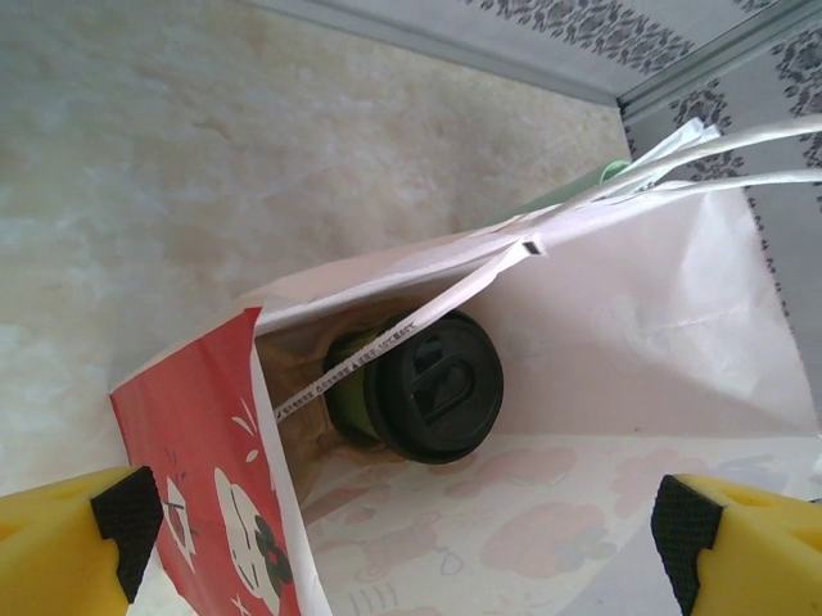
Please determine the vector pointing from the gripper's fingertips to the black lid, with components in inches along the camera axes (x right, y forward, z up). (0.6, 6.9, -0.2)
